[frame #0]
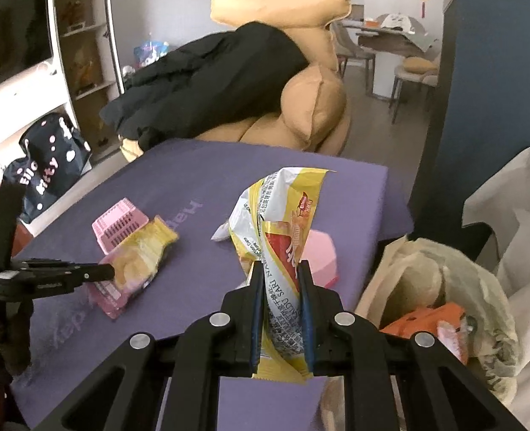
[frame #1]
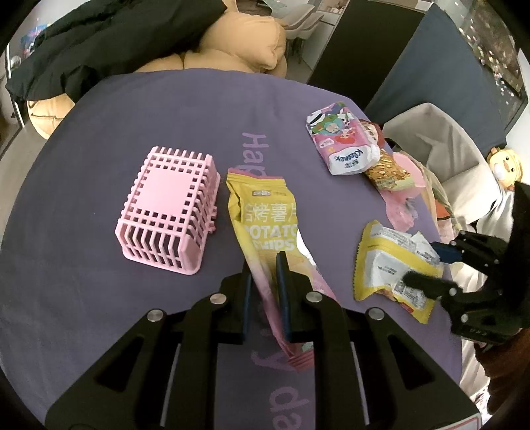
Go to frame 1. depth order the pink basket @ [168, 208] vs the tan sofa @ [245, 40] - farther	the tan sofa
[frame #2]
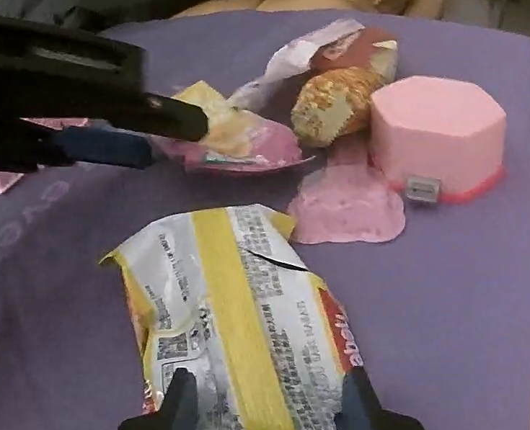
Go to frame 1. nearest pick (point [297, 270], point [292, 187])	point [297, 270]
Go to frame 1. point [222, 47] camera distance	39.2 cm
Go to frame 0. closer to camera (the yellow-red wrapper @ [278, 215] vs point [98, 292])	the yellow-red wrapper @ [278, 215]
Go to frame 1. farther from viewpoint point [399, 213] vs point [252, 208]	point [399, 213]
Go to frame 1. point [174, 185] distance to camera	11.4 cm
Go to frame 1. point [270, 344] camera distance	10.9 cm
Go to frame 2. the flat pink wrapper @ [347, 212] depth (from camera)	18.7 cm
